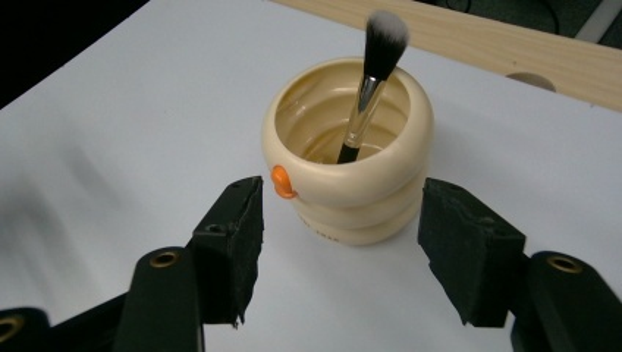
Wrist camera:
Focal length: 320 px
> how far is the point at (191, 140) from the point at (63, 223) in real life
[inches] Tell me briefly.
6.0 inches or so.
> What distance separates the point at (191, 140) from the camera, in inches? Tell me briefly.
About 13.4 inches from the camera.
> whats closer to the camera the point at (63, 223) or the point at (558, 165)
Tell me briefly.
The point at (558, 165), by the look of it.
> Which one is more distant from the lens: the point at (178, 276) or the point at (173, 72)? Tell me briefly.
The point at (173, 72) is more distant.
> Give me the depth of the point at (181, 159). [inches] Tell me briefly.
Roughly 13.0 inches.
